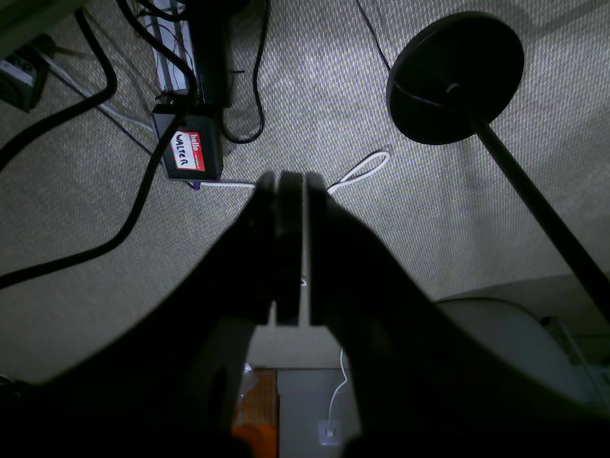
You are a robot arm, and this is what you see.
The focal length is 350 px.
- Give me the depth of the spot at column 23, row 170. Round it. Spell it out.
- Twenty-seven inches.
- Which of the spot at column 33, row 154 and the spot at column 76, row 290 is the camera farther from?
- The spot at column 76, row 290.
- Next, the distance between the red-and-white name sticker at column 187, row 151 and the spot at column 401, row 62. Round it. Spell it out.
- Fifteen inches.
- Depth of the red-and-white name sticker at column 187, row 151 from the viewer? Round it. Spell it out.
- Twenty-three inches.
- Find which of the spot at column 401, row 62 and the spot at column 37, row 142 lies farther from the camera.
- The spot at column 37, row 142.
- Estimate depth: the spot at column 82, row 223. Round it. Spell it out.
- Thirty-two inches.
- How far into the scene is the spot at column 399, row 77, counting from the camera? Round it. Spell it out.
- Twenty-three inches.
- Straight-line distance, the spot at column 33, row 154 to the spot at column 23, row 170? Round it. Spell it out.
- Two inches.
